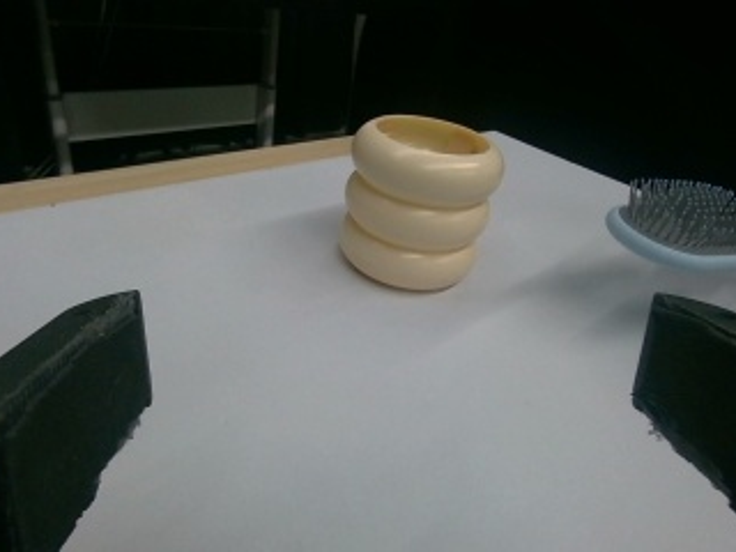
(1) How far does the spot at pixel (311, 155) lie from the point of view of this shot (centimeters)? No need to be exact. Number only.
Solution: 60
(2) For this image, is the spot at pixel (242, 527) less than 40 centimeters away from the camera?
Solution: yes
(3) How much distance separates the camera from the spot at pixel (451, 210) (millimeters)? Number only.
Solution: 321
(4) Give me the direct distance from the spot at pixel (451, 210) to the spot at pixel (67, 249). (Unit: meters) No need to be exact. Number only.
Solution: 0.26
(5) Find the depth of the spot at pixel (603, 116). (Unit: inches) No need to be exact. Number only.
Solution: 51
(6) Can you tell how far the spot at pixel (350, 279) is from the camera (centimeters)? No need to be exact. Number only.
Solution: 36
